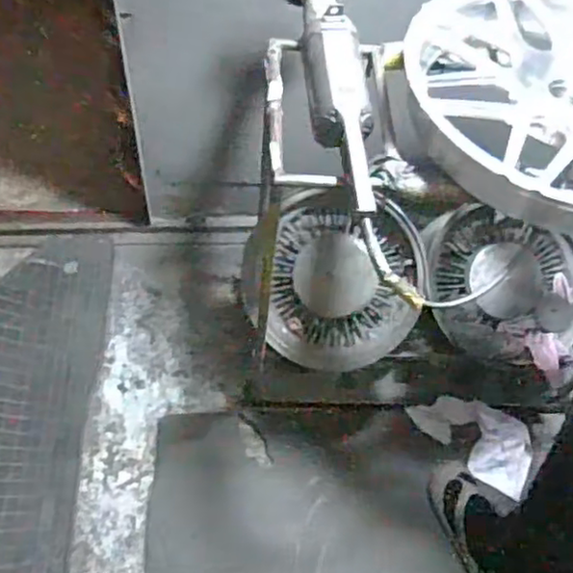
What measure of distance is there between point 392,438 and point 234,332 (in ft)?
1.359

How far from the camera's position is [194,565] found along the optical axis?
122.9 centimetres

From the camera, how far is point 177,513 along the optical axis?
1289 mm

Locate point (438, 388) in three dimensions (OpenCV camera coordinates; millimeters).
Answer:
(325, 214, 1380)

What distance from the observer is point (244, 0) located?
120.2 centimetres

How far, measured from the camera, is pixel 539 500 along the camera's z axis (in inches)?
49.03

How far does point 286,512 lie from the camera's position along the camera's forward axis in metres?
1.269

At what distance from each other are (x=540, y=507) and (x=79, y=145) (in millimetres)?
1578

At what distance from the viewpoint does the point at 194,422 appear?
1377mm

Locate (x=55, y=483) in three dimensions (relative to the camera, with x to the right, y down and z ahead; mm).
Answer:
(-449, 384, 1306)

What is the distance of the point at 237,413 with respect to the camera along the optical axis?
138.2 centimetres

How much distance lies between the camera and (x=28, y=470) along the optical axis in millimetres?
1313

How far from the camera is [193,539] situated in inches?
49.55

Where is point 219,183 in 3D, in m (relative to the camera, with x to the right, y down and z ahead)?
(-0.153, -0.241, 1.511)
